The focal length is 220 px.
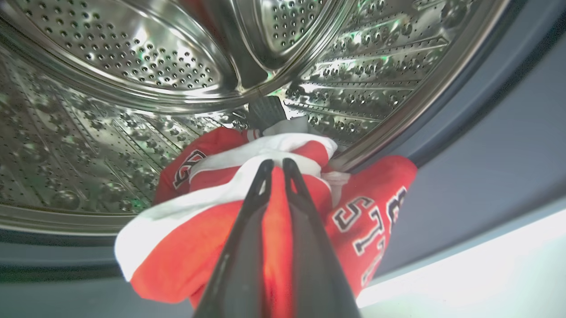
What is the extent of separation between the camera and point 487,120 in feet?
0.431

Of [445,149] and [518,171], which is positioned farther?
[445,149]

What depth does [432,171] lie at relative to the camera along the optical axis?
0.522 feet

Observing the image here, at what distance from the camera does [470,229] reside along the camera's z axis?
0.138m

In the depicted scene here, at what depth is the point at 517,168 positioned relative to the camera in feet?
0.388

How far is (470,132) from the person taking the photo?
0.461 feet

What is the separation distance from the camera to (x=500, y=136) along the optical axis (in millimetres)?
125

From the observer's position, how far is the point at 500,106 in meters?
0.125

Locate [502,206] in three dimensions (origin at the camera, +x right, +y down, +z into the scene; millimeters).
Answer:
(129, 28, 125)

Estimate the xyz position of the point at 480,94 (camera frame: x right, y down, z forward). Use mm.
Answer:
(125, -41, 135)

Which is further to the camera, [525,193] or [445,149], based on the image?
[445,149]

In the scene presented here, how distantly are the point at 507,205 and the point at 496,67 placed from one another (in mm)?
82

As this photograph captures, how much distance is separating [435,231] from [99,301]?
0.221 m

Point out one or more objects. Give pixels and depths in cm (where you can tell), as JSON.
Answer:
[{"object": "smooth grey rubber seal", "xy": [491, 154], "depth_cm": 13.0}, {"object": "clothes", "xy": [177, 247]}, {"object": "drum", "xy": [131, 64]}]

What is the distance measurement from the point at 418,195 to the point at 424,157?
2.9 centimetres

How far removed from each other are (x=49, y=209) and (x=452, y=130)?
0.915 feet

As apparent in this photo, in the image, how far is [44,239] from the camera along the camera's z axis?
129 mm
